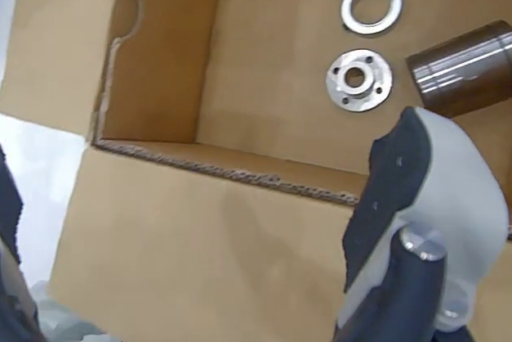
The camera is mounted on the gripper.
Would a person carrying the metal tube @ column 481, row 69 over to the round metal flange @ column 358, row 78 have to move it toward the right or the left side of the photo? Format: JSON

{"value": "left"}

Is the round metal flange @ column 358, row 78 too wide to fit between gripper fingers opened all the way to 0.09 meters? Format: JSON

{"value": false}

